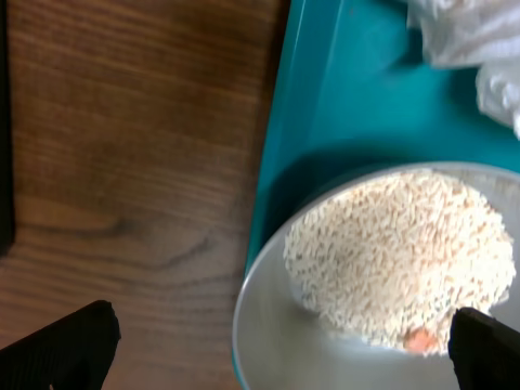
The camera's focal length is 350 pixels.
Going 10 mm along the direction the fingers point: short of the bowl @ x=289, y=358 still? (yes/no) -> Yes.
